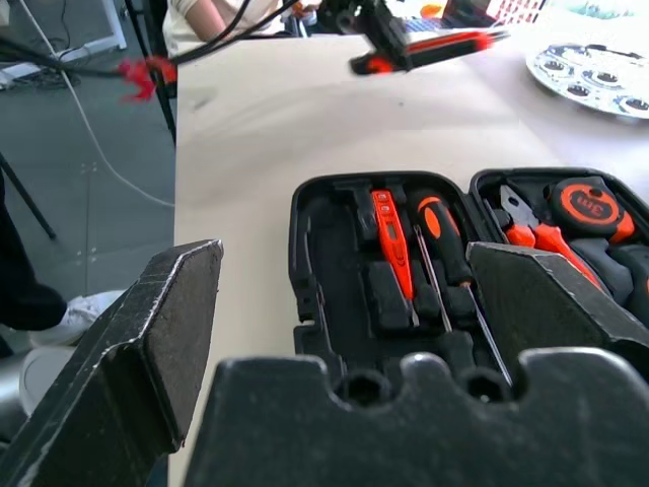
[request] Please tell me the depth of the spot at 208,80 as seen from the camera. Measure in inches. Number only.
[reply] 19.0
[request] how far away is the slim orange tester screwdriver @ 388,240 from the camera in this shot
Measure in inches. Number only.
[reply] 11.5
[request] From the camera, how far is the spot at 42,314 in inches? Number only.
[reply] 39.4
[request] I need to know: is the spot at 471,125 over 29 inches from the camera?
[reply] Nope.
